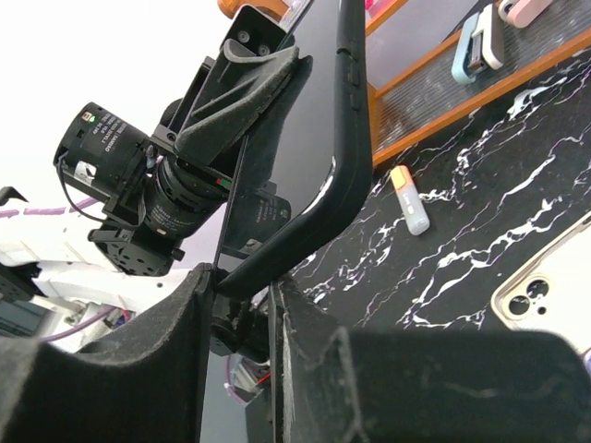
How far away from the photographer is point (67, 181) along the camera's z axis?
29.5 centimetres

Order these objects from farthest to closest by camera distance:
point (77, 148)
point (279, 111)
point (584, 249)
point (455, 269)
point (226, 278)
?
1. point (455, 269)
2. point (584, 249)
3. point (77, 148)
4. point (279, 111)
5. point (226, 278)

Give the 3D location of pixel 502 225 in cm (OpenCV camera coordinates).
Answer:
(18.4, 0.4, 37.3)

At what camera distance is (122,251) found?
0.335 m

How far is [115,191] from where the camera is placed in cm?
28.9

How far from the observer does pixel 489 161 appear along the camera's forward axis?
1.413 feet

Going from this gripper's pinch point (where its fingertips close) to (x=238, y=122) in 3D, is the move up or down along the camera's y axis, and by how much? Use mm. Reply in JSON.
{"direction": "up", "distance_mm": 66}

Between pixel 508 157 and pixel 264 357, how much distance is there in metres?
0.355

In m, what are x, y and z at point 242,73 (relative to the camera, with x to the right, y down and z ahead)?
(-0.031, -0.086, 0.231)

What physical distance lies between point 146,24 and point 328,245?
0.435m

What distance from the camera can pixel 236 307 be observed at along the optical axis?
0.462 meters

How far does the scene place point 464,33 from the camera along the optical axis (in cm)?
51.7

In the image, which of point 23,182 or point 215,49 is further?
point 23,182

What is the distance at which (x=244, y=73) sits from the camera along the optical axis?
0.230m

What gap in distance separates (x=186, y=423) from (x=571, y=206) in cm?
34.9

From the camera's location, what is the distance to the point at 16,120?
0.621 meters

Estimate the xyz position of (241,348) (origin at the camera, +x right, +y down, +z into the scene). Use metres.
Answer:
(-0.068, 0.157, 0.488)

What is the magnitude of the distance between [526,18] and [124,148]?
18.29 inches

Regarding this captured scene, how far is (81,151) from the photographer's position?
0.265 meters

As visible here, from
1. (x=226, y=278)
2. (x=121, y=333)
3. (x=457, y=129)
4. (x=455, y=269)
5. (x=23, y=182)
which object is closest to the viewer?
(x=121, y=333)

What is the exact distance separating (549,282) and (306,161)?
0.276 metres

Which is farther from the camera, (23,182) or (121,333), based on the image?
(23,182)

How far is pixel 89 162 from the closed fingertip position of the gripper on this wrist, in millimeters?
185

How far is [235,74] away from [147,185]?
0.117 metres

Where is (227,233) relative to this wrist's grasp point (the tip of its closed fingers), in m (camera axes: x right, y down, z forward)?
(-0.005, -0.014, 0.000)

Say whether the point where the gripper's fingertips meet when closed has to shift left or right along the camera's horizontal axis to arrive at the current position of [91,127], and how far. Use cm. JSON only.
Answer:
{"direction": "left", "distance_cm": 12.2}

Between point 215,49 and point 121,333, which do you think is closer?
point 121,333
